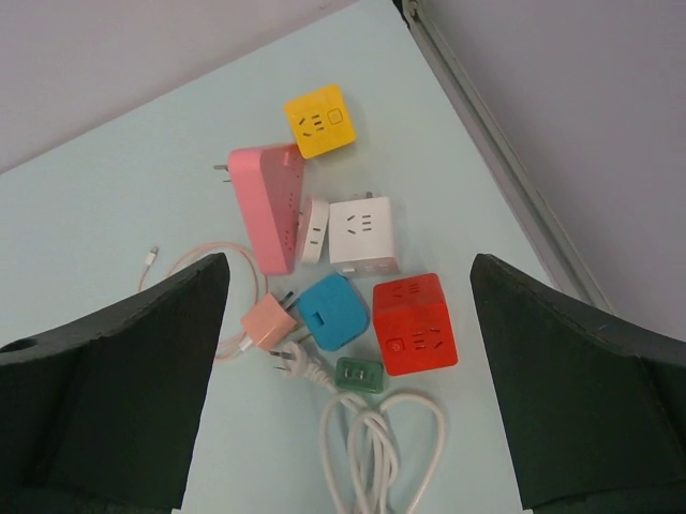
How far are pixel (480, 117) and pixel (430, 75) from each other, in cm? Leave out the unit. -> 8.8
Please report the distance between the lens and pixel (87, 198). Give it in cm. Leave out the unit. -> 55.8
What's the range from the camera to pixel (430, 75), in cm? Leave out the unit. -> 49.4
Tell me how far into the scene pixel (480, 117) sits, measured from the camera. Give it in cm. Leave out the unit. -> 45.4
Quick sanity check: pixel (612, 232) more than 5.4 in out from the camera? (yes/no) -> yes
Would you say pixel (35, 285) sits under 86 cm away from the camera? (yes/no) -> yes
